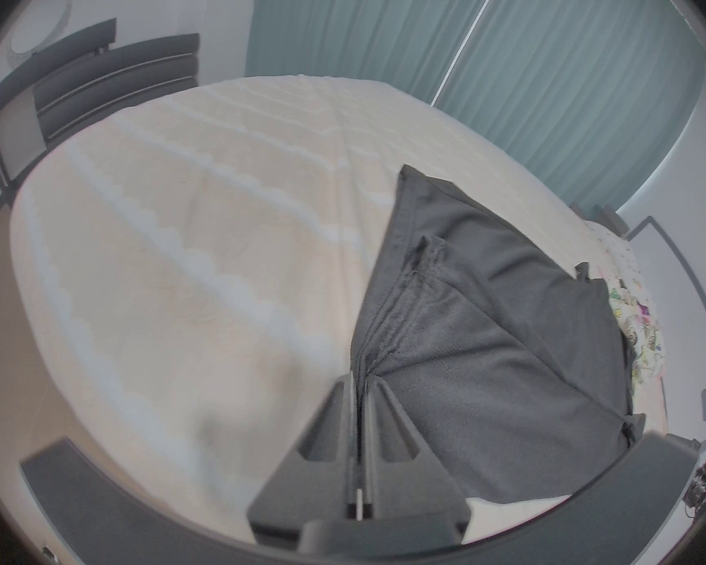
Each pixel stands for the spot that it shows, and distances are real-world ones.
### How far do you reckon the point at (518, 268) is from the point at (524, 114)? Roughly is fine. Reply in plain English.
approx 1547 mm

### How far do you reckon the point at (178, 272) is from the point at (214, 273)? Roughly is fine. Reply in plain English.
approx 22 mm

### How far do you reckon the point at (176, 197) is from the point at (371, 253)? Roughly is fine. Reply in plain English.
approx 150 mm

### From where the camera sits, does the point at (176, 197) lie nearer than the point at (524, 114)? True or false?
true

### does the point at (371, 253) exceed 100 mm in distance from the camera
True or false?
true

### Camera-to-point at (440, 417) range? Roughly is fine. Reply in plain English.
About 92 mm.

### please estimate depth for the point at (178, 272)
Roughly is fine. Reply in plain English.
Maybe 97 mm.

### Now determine: the point at (518, 268) or the point at (214, 273), which is farther from the camera? Reply in plain English.
The point at (518, 268) is the farther one.

